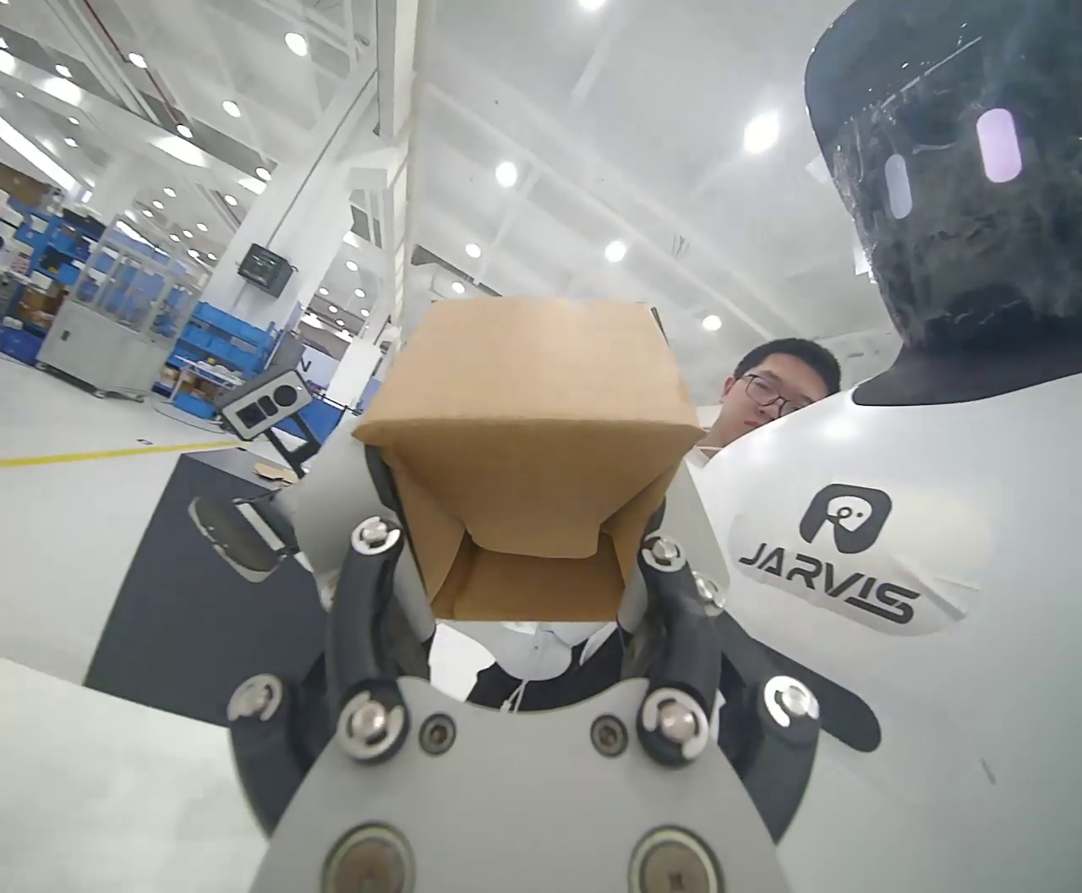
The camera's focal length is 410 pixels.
### Give your best guess for how wide the cardboard at (531, 429) is. Report lengths in centimeters. No need to be exact. Format: JSON
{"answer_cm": 7}

